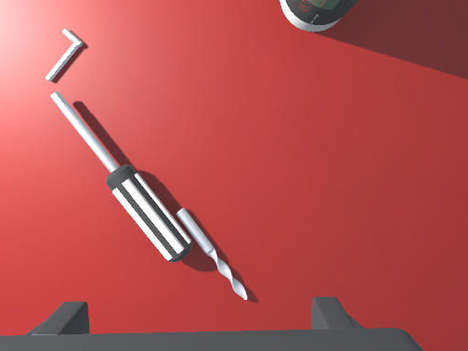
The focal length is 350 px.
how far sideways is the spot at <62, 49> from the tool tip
4.0 in left.
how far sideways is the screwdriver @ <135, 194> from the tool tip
1.9 in left.
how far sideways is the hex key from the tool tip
3.8 in left.
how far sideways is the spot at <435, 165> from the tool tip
6.3 in right.
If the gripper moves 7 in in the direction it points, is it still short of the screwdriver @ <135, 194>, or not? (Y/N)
N.
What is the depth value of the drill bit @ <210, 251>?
Approximately 9.9 in.
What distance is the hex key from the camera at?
That's 9.4 in.
